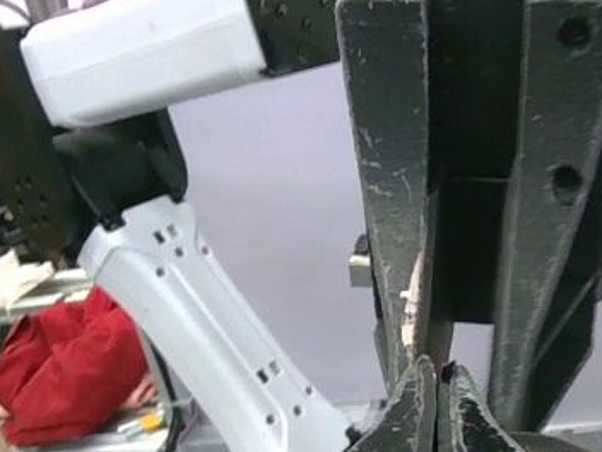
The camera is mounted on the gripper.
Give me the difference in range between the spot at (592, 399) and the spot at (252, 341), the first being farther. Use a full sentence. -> Behind the spot at (252, 341), at a greater camera distance, sits the spot at (592, 399), by 240 mm.
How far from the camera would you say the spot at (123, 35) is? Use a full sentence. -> The distance from the camera to the spot at (123, 35) is 383 mm.
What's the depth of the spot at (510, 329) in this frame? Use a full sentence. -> By my estimate, the spot at (510, 329) is 159 mm from the camera.
